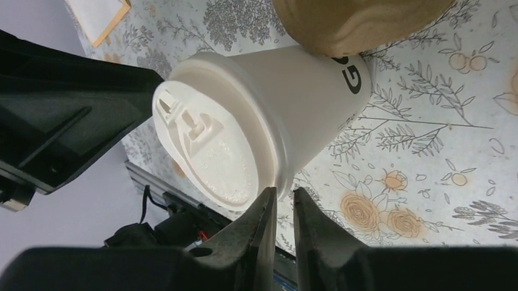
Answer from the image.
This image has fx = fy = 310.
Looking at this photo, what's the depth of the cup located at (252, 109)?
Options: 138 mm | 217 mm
138 mm
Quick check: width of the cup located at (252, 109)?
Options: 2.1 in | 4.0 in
4.0 in
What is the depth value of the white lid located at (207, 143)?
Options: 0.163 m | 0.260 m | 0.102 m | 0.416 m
0.163 m
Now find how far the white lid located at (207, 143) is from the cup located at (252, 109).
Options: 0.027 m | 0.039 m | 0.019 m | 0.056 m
0.039 m
